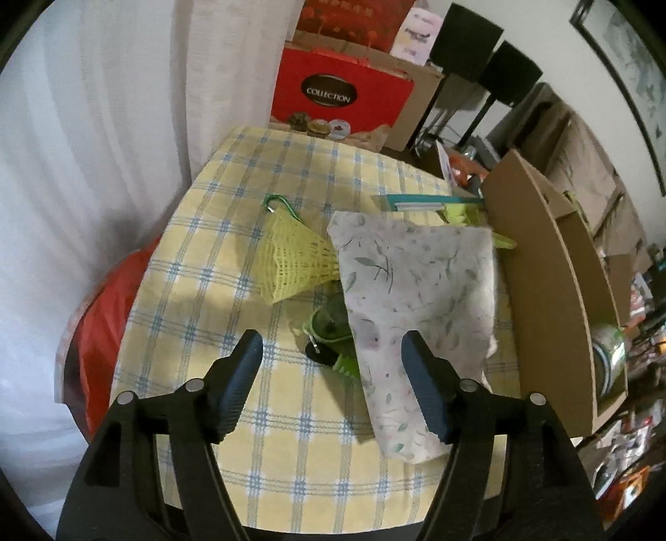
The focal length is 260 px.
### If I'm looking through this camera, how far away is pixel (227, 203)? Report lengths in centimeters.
21.8 cm

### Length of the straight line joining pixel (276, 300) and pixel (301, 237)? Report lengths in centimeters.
4.5 cm

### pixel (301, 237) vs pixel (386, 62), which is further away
Pixel (386, 62)

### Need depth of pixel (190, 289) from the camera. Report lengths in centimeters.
17.3 cm

